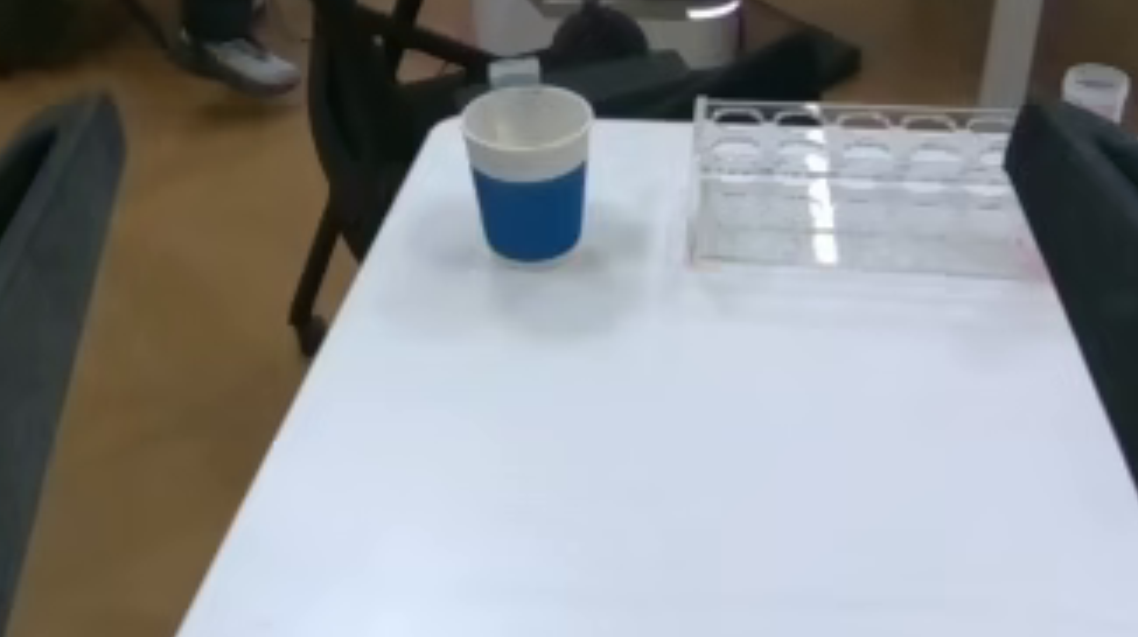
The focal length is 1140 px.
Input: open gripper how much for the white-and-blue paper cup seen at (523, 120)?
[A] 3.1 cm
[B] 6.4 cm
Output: B
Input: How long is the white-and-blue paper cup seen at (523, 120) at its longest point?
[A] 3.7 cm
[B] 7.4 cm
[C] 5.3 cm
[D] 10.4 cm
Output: D
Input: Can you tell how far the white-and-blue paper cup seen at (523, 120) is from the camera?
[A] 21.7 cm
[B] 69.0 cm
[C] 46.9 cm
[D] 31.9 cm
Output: B
